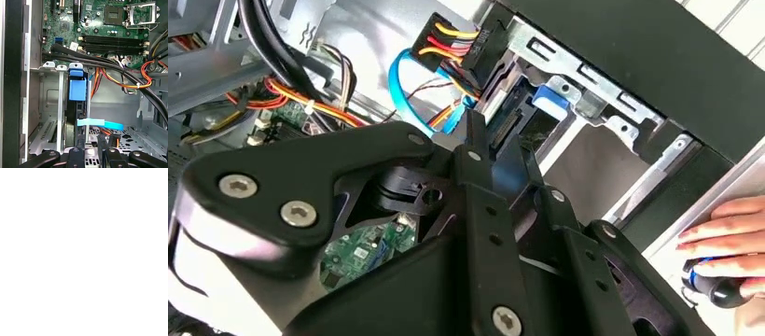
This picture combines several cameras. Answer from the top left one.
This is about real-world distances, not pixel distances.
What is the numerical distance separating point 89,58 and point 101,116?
0.521 ft

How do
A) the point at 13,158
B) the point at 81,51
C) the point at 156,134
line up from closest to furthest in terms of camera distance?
the point at 13,158 → the point at 81,51 → the point at 156,134

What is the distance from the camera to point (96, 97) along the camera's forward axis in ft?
1.113

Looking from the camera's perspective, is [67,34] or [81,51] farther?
[67,34]

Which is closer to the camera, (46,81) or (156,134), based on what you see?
(156,134)

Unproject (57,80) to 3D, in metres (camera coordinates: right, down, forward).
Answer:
(-0.062, -0.007, 0.328)

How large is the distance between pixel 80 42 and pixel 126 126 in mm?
232

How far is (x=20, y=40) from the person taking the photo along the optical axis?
15.5 centimetres

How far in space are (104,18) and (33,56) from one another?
0.182 m

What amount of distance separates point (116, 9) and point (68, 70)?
22.5 cm

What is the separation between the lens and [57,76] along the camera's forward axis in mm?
325

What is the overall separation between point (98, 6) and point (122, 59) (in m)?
0.133

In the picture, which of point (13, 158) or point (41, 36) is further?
point (41, 36)

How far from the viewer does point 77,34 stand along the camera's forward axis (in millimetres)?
313

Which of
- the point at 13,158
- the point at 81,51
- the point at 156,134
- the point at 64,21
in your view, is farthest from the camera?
the point at 64,21

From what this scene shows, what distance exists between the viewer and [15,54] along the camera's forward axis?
0.508 ft

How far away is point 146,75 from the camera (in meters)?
0.280

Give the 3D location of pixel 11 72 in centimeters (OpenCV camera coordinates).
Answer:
(-8.1, -1.3, 15.5)

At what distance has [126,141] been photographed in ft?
0.889

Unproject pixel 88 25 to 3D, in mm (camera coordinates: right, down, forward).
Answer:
(11, -133, 314)

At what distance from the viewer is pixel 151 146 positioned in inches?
9.33

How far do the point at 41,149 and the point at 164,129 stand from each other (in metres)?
0.220

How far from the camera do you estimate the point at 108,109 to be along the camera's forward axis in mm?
343
